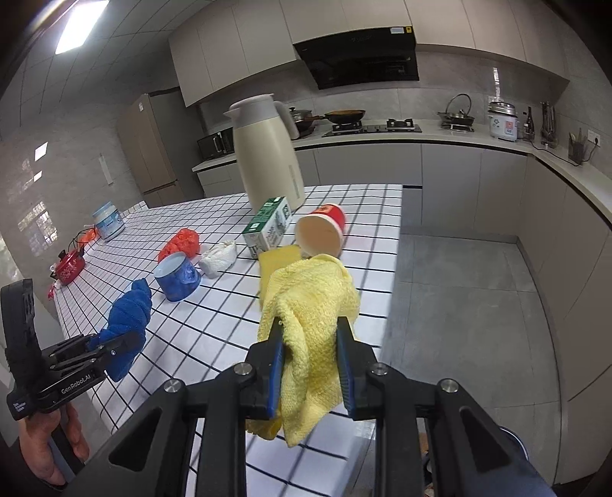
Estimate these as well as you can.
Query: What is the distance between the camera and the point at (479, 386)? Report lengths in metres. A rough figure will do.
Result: 0.77 m.
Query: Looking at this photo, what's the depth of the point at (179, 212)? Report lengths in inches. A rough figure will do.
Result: 28 in.
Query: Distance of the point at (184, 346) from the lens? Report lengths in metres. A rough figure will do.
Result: 0.27 m.
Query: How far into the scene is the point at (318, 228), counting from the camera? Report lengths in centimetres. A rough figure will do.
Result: 33 cm.
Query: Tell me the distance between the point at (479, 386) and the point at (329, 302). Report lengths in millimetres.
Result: 1169 mm.
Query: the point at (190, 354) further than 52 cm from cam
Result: No.
